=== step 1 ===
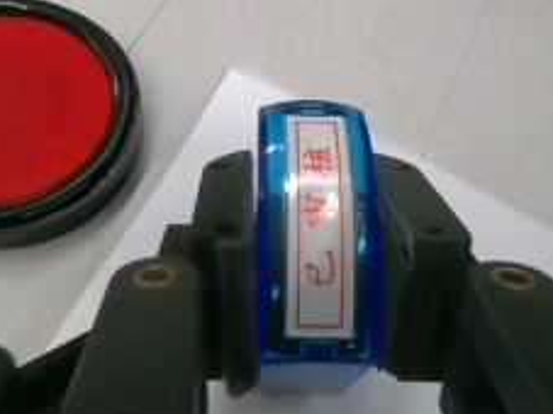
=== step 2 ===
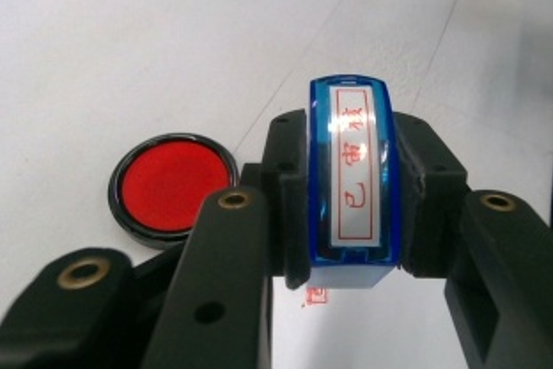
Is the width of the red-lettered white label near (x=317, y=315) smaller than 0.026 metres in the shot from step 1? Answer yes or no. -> yes
